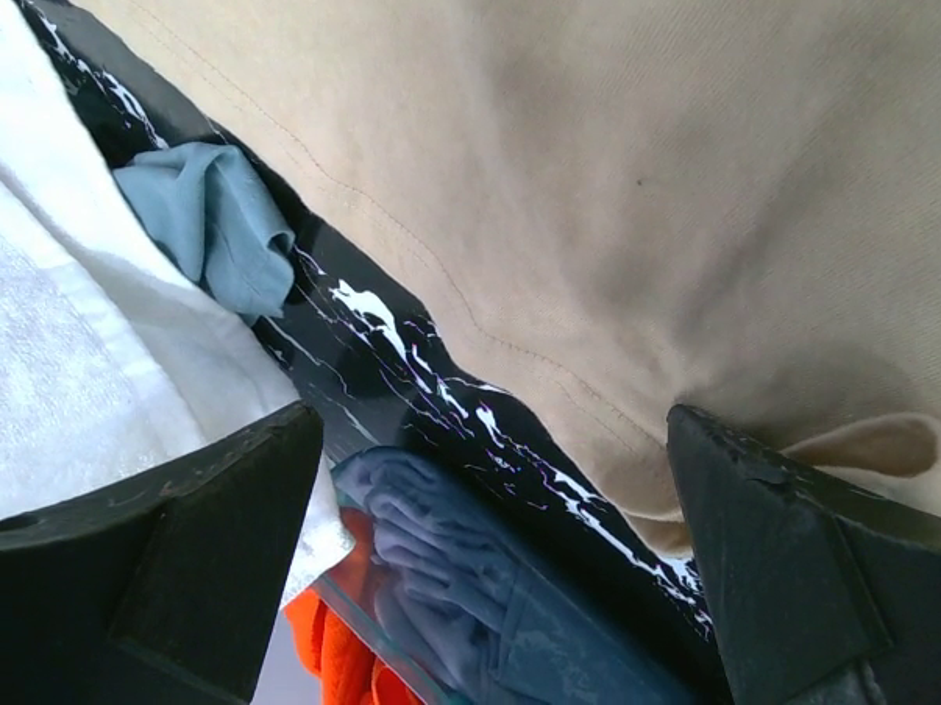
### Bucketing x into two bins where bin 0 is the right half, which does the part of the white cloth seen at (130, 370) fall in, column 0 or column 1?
column 1

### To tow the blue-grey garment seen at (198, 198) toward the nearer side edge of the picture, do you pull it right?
no

